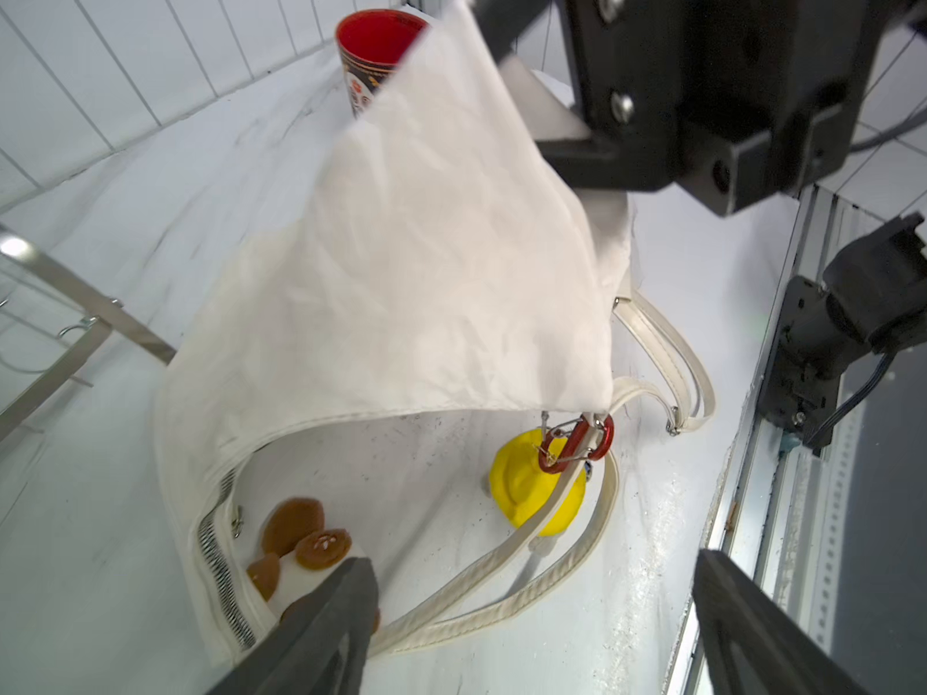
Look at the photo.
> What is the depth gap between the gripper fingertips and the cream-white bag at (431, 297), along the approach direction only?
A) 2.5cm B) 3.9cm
B
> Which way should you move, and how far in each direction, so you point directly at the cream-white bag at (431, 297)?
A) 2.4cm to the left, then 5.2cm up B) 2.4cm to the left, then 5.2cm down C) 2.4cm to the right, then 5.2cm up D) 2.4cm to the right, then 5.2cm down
A
